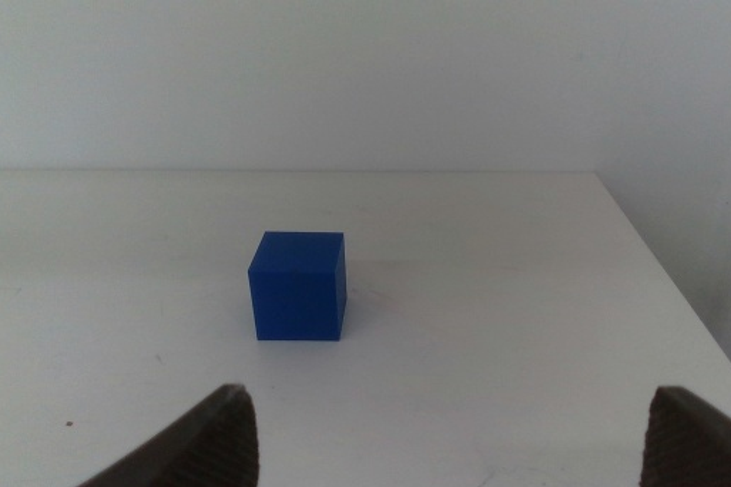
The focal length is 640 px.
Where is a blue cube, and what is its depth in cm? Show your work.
Pixel: (298, 284)
Edge pixels: (297, 232), (297, 339)
Size in the image = 339 - 232 = 107 px
Physical size ~ 6.8 cm
Distance from the camera = focal length * physical size / size in the image = 640 * 6.8 / 107 = 40.7 cm
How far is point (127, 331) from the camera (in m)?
0.410
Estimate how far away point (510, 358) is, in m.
0.398
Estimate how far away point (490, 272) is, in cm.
48.9
